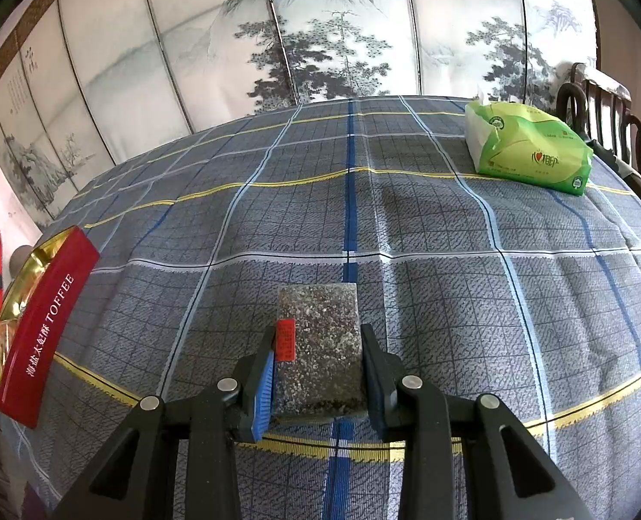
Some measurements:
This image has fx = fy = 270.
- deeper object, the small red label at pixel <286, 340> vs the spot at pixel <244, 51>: The spot at pixel <244, 51>
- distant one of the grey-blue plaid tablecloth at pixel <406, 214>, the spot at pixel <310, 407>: The grey-blue plaid tablecloth at pixel <406, 214>
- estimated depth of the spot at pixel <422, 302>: 13.7 centimetres
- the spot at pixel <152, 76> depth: 72.4 centimetres
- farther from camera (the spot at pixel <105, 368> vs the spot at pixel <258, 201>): The spot at pixel <258, 201>
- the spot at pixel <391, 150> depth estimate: 26.7 centimetres
